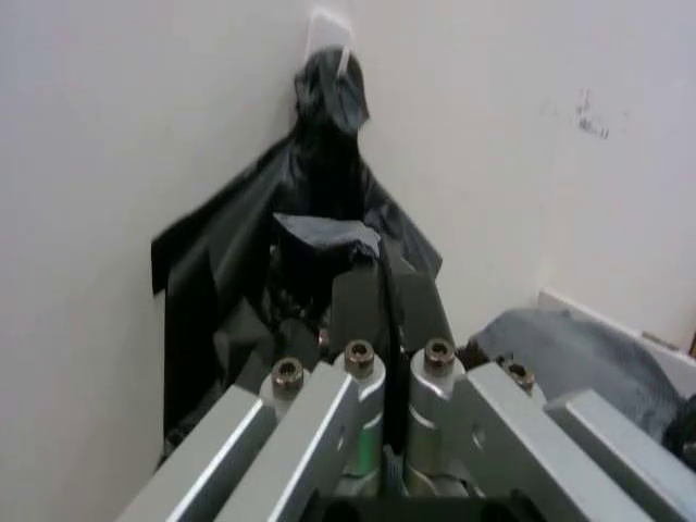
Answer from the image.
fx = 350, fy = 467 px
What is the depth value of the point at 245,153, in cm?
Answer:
Approx. 34.9 centimeters
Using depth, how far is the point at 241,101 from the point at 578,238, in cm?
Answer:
Approx. 68.7 centimeters
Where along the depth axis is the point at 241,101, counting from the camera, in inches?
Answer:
Approx. 13.3 inches
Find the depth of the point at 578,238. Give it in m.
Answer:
Approx. 0.715 meters
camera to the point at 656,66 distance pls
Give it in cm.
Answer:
Approx. 72.4 centimeters
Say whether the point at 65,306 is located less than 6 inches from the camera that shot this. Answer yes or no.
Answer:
No
